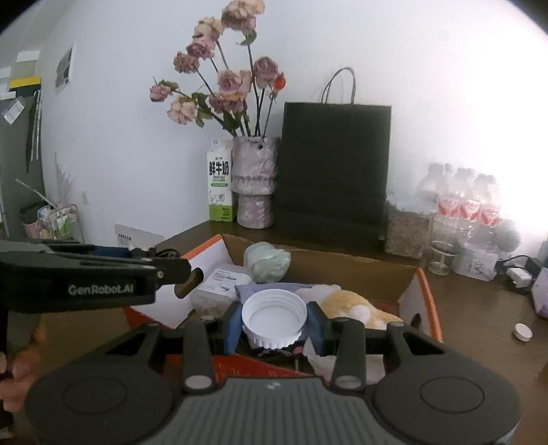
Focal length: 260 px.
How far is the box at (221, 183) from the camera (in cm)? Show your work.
Real size ≈ 23.3 cm
Edges: (220, 140), (222, 221)
Apparent size = sqrt((222 - 220)^2 + (221 - 140)^2) = 81 px
Depth = focal length * real size / apparent size = 260 * 23.3 / 81 = 74.8 cm
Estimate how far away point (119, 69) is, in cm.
80.4
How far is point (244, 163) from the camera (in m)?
0.610
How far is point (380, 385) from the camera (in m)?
0.052
